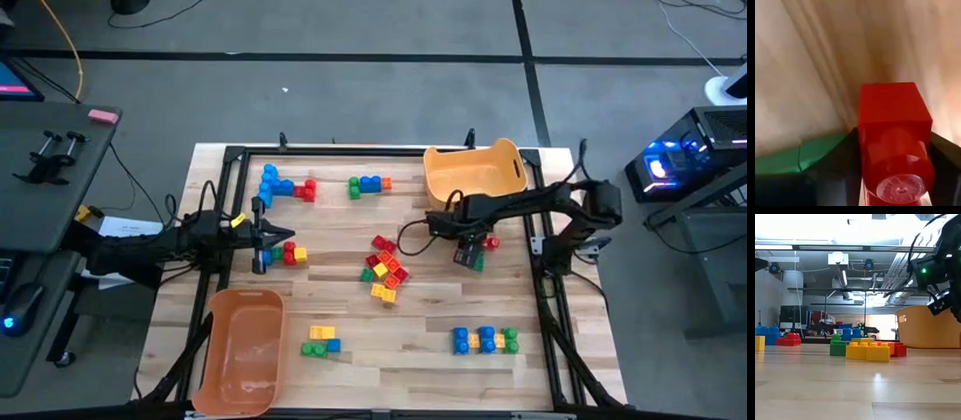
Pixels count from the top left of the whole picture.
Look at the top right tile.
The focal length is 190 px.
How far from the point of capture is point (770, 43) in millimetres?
103

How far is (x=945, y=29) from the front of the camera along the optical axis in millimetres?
117

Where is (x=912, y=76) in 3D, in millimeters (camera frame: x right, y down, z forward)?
(39, -18, 128)

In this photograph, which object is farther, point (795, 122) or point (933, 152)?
point (795, 122)

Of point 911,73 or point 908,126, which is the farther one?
point 911,73

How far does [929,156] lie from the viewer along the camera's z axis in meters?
0.076

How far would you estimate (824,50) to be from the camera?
0.110 m

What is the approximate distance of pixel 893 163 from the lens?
0.067 meters

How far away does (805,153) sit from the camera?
12.7 cm

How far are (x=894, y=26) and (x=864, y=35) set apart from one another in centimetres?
1.9

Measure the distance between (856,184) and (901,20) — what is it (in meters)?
0.093

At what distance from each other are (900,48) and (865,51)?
0.023m

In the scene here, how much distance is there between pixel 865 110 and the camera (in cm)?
8.5

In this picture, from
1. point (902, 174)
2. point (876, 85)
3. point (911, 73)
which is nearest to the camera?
point (902, 174)

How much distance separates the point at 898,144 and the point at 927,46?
7.9 centimetres

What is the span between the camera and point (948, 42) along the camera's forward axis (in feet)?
0.397

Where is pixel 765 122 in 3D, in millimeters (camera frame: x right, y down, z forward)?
(-58, 13, 123)
